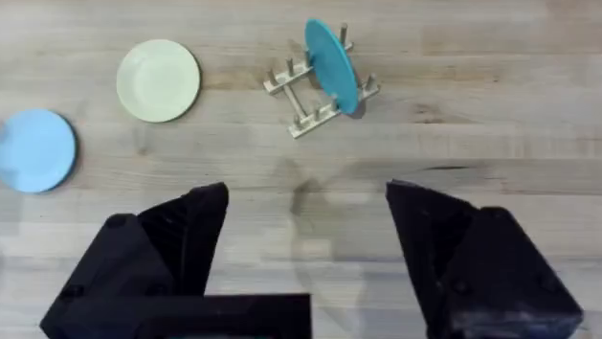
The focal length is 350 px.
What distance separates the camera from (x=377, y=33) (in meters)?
0.466

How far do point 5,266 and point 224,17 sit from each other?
45.0 centimetres

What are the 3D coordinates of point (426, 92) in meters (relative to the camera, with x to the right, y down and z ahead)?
(0.165, -0.102, 0.457)

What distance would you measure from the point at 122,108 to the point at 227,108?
146 millimetres

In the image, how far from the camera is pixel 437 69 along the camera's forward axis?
1.501 feet

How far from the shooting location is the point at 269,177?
1.520 feet

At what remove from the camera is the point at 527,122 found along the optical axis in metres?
0.446

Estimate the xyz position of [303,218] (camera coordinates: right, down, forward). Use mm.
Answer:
(4, 64, 457)

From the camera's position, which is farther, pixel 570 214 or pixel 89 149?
pixel 89 149

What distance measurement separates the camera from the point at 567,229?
0.435 metres

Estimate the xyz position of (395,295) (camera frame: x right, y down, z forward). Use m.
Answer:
(0.120, 0.159, 0.443)

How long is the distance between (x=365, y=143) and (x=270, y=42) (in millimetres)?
188

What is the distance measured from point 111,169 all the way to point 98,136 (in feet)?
0.163

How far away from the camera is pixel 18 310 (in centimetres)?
47.4

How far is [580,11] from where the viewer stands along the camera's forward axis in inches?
17.73

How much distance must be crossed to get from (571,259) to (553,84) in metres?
0.222

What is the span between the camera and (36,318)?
0.471m

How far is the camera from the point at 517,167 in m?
0.443

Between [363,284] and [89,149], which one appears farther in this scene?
[89,149]

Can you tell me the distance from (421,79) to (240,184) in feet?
0.907

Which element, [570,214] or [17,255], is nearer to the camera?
[570,214]
